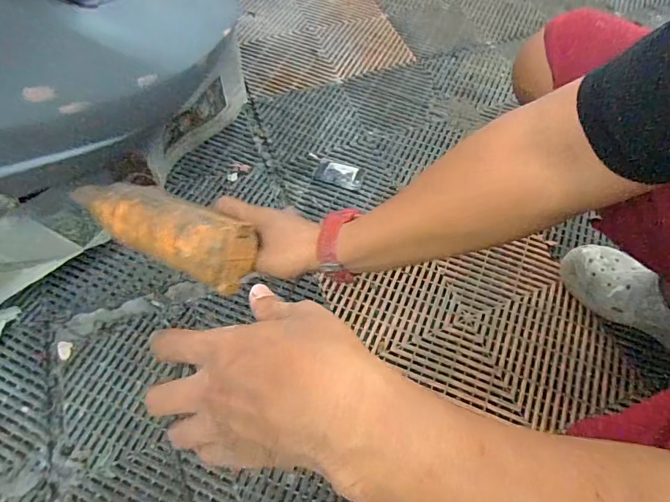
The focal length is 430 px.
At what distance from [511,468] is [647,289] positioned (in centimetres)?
57.9

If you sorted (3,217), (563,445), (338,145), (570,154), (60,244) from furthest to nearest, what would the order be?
(338,145) → (60,244) → (3,217) → (570,154) → (563,445)

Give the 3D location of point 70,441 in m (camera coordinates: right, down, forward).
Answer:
(-0.359, 0.260, 0.622)

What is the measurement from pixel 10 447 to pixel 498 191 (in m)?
0.708

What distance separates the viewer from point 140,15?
0.494m

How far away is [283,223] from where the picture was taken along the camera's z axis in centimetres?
46.2

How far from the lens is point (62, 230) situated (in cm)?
64.3

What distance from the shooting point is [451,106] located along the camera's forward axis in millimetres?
946

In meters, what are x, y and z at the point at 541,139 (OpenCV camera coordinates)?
(0.143, -0.077, 0.286)

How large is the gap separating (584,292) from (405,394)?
615 millimetres

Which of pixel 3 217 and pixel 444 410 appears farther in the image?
pixel 3 217

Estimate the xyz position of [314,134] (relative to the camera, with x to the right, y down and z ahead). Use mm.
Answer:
(-40, -244, 906)

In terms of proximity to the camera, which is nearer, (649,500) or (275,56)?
(649,500)

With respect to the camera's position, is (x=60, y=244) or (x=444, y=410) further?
(x=60, y=244)

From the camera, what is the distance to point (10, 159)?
484mm

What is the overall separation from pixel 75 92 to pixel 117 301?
1.276 feet

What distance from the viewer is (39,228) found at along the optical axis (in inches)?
24.28

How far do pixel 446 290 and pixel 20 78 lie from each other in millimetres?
599

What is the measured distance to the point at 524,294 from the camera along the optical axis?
69.9 centimetres

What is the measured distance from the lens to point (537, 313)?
683mm

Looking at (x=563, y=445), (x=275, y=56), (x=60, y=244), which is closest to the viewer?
(x=563, y=445)

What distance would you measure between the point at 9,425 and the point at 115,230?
0.384 metres

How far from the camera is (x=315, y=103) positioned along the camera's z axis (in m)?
0.959
